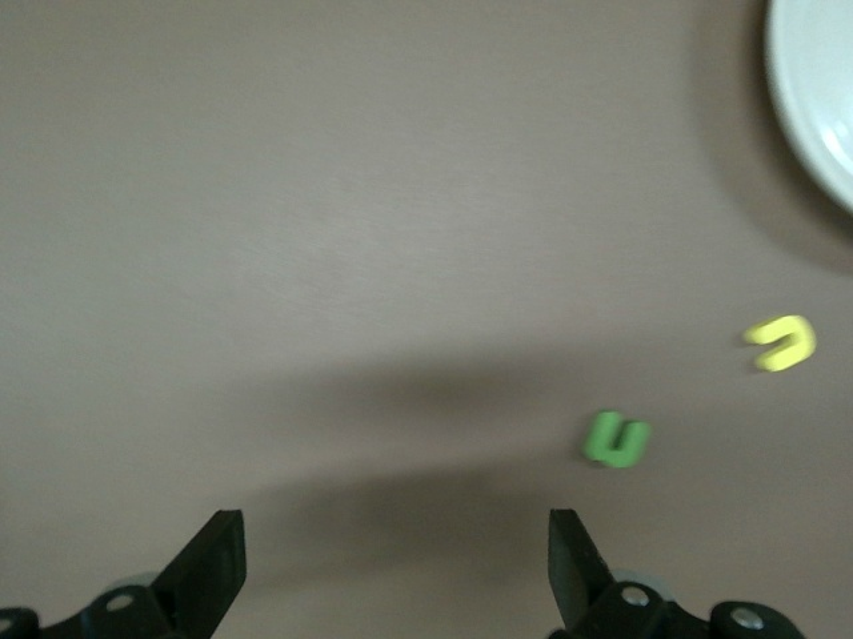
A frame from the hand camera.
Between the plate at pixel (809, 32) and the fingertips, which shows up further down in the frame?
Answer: The fingertips.
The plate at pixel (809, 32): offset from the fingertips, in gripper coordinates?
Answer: Right by 7.3 inches; up by 7.5 inches; forward by 3.5 inches.
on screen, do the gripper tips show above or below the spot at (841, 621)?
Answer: Above.
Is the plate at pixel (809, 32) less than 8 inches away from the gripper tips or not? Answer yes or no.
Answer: No.
